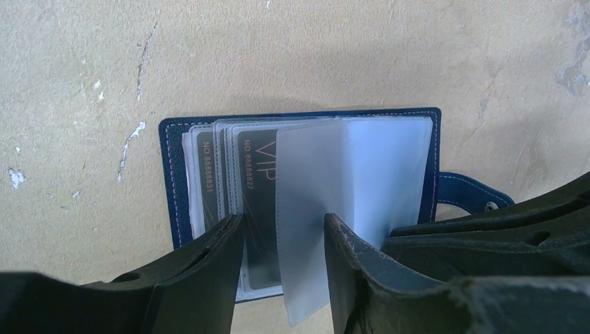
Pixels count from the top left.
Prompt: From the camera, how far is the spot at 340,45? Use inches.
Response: 6.3 inches

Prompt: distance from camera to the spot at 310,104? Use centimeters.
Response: 16.2 centimeters

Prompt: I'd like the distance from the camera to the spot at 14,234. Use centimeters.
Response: 13.3 centimeters

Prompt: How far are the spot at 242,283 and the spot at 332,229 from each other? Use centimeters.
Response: 7.2 centimeters

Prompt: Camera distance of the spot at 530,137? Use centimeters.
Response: 21.4 centimeters

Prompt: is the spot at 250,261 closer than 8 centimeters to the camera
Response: no

